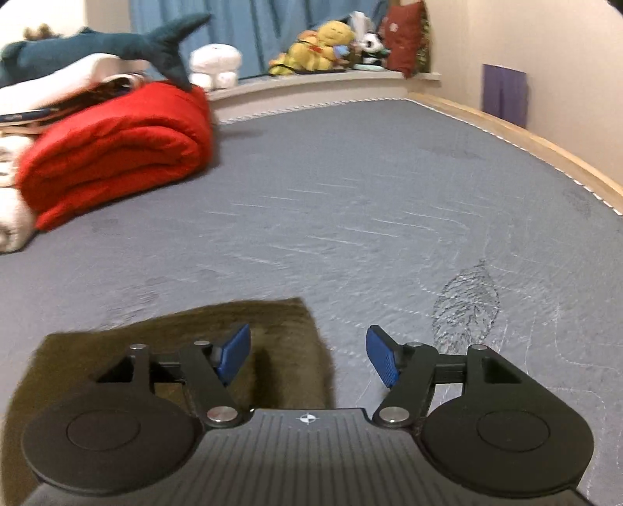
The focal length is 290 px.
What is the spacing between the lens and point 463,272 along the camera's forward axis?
0.306 m

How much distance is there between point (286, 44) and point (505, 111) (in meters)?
1.258

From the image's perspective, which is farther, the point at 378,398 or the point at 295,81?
the point at 295,81

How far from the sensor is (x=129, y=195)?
629 mm

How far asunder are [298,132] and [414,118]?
1.302 ft

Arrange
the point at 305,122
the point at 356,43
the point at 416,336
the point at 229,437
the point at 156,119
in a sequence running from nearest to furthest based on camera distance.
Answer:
the point at 229,437 < the point at 416,336 < the point at 156,119 < the point at 305,122 < the point at 356,43

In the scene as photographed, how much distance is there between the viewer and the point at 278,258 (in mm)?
363

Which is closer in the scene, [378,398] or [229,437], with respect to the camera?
[229,437]

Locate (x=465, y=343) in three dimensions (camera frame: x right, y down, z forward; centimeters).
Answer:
(14.3, 7.6, 23.6)

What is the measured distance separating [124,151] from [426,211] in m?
0.640

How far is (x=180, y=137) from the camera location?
56.0 cm

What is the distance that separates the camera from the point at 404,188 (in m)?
0.471

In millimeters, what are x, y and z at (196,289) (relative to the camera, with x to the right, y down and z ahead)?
(-141, 34, 335)

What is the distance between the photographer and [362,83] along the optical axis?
3.503 ft

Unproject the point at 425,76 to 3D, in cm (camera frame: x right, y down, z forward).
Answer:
(52.2, -84.9, 106.2)

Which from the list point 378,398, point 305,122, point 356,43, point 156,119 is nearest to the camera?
point 378,398

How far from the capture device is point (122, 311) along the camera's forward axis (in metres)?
0.314

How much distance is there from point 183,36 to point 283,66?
2.497ft

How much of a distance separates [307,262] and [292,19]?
1693 mm

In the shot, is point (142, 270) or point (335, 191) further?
point (335, 191)

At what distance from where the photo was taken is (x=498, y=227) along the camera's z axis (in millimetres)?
362

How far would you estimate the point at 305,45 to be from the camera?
3.493ft

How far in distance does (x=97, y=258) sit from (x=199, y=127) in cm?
38.3
